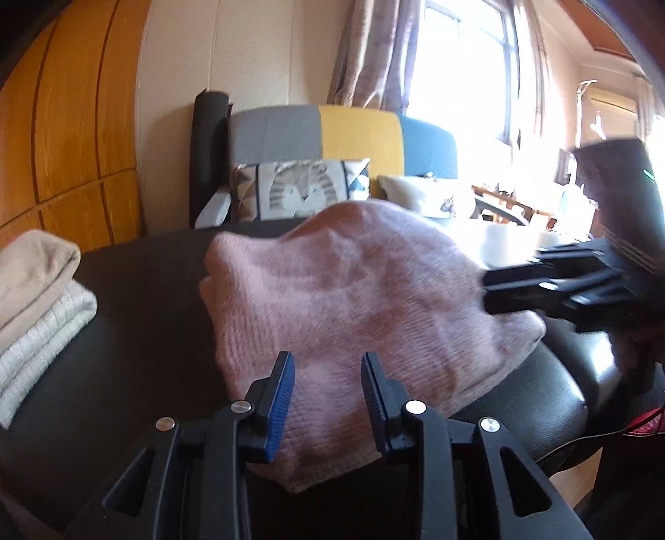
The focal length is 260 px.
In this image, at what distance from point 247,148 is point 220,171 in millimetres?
142

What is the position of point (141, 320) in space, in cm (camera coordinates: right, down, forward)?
(-19.2, 3.3, 21.2)

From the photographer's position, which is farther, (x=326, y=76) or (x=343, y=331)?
(x=326, y=76)

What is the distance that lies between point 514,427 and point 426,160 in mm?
1171

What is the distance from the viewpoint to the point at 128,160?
2.600 feet

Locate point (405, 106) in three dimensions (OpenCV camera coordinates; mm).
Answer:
(381, -889, 968)

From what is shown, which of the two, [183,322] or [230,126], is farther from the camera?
[230,126]

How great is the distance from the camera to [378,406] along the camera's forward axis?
0.077m

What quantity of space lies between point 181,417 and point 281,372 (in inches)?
3.94

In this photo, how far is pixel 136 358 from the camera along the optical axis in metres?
0.168

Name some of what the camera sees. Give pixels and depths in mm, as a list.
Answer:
- dark leather-topped bench [137,299]: 242 mm

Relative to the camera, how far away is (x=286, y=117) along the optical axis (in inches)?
33.00

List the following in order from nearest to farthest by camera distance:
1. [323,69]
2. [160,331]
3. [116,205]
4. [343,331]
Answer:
[343,331] → [160,331] → [116,205] → [323,69]

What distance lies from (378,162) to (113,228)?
1129 mm

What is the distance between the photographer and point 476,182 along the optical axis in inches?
53.21

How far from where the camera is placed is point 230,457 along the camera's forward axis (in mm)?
52

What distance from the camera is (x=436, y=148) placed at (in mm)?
1009

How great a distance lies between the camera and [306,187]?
0.824 meters
